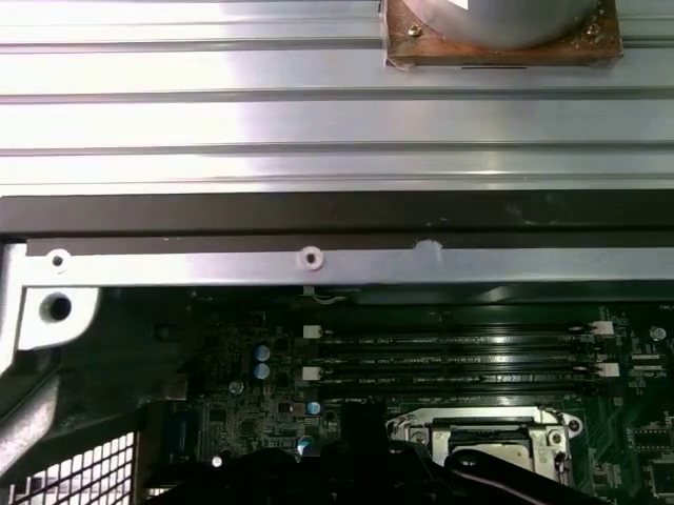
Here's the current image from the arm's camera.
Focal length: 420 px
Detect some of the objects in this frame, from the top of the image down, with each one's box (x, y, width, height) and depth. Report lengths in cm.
1. copper block with metal cylinder: [383, 0, 239, 67], 27.3 cm
2. green computer motherboard: [165, 302, 509, 203], 22.3 cm

